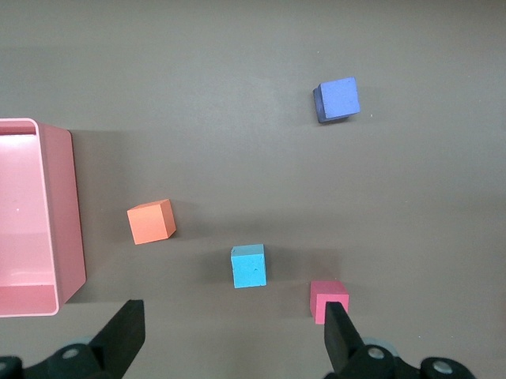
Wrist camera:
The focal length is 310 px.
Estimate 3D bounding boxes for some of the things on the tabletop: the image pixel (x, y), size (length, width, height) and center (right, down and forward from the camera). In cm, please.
1. light blue cube: [337, 99], [6.7, 6.2, 6.1], [14.1, -15.3, 53.6] cm
2. orange cube: [154, 221], [6.8, 6.6, 6.2], [-17.8, 5.4, 55.9] cm
3. light blue cube: [248, 264], [6.5, 5.7, 6.4], [-0.7, 13.6, 56.8] cm

